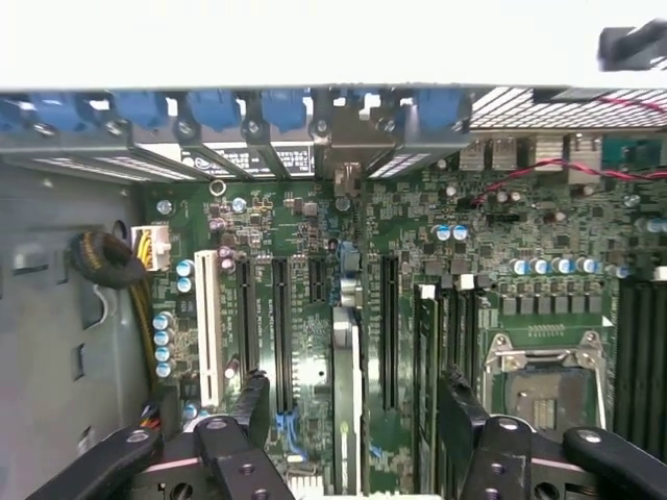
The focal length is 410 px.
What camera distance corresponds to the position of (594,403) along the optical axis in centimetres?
24.7

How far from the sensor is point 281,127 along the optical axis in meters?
0.116

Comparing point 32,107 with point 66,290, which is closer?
point 32,107

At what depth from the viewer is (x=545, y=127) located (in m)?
0.196

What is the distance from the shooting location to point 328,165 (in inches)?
6.80

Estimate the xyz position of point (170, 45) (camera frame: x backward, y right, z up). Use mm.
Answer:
(-80, -32, 41)

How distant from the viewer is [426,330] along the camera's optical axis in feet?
0.731

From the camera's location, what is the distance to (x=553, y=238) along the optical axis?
9.40 inches

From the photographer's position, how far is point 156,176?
0.195m

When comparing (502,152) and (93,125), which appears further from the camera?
(502,152)

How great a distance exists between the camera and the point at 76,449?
17.2cm

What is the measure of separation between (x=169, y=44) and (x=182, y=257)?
16.5 centimetres

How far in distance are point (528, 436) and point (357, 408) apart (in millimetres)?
88

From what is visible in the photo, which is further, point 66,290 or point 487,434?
point 66,290

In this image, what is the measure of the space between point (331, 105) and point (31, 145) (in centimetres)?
8.9

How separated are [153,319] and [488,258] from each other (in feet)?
0.640

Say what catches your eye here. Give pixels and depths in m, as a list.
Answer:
- processor socket (547, 380): 0.244 m
- gpu (346, 365): 0.171 m

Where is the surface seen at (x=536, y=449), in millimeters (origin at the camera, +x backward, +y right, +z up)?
(-92, 46, -44)
